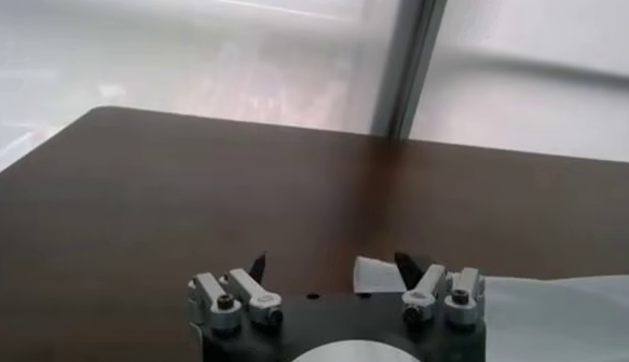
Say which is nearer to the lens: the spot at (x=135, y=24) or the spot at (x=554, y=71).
Between the spot at (x=135, y=24) and the spot at (x=554, y=71), the one that comes first in depth is the spot at (x=135, y=24).
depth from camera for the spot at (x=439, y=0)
The camera sees the spot at (x=439, y=0) at a depth of 69.8 centimetres.
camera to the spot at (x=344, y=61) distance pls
The spot at (x=344, y=61) sits 72.4 centimetres from the camera.
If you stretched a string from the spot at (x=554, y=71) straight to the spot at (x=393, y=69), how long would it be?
The distance separating the spot at (x=554, y=71) and the spot at (x=393, y=69) is roughly 37.1 centimetres.
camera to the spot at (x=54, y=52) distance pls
The depth of the spot at (x=54, y=52) is 63.3 centimetres.
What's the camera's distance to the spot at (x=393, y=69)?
The distance from the camera to the spot at (x=393, y=69) is 74.5 centimetres.
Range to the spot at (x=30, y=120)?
By my estimate, the spot at (x=30, y=120) is 67.6 centimetres from the camera.
